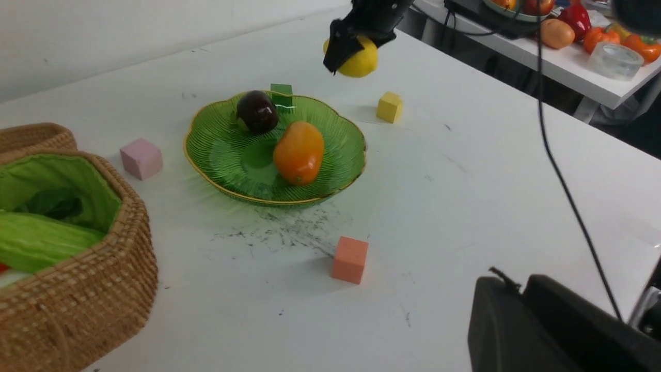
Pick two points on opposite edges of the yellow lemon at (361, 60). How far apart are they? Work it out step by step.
True size ≈ 5.6 cm
Edges: (352, 77), (372, 42)
Apparent size = √((372 - 352)² + (77 - 42)²) = 40 px
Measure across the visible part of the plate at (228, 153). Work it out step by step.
True size ≈ 24.4 cm
Edges: (186, 136), (365, 162)
Apparent size = √((365 - 186)² + (162 - 136)²) = 181 px
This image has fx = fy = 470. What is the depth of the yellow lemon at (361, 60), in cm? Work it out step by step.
Distance = focal length × true size / apparent size = 470 × 5.6 / 40 = 65.8 cm
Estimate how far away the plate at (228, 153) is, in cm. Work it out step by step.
Distance = focal length × true size / apparent size = 470 × 24.4 / 181 = 63.4 cm
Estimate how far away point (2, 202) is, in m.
0.45
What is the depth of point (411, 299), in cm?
52.4
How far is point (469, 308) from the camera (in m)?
0.52
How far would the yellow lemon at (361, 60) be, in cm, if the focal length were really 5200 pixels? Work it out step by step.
Distance = focal length × true size / apparent size = 5200 × 5.6 / 40 = 728.0 cm
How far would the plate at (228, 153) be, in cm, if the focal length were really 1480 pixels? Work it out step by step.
Distance = focal length × true size / apparent size = 1480 × 24.4 / 181 = 199.5 cm
